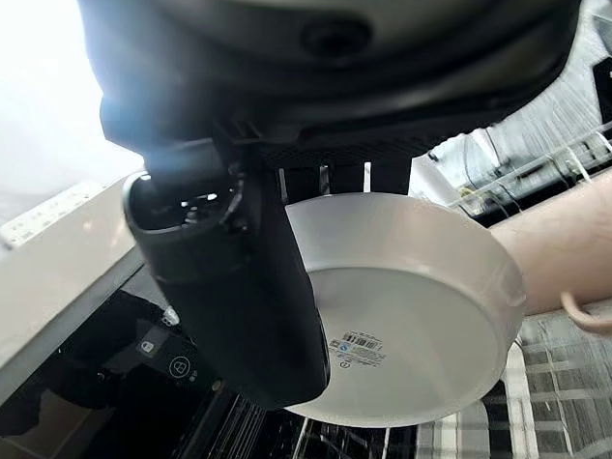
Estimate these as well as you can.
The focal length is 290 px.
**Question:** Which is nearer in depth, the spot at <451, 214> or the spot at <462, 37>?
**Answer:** The spot at <462, 37>.

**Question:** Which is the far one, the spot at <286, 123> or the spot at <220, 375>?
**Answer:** The spot at <220, 375>.

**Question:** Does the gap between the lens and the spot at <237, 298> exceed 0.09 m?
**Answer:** No.

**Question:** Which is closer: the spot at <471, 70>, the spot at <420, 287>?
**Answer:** The spot at <471, 70>.

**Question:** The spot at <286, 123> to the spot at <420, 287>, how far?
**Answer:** 0.076 m.

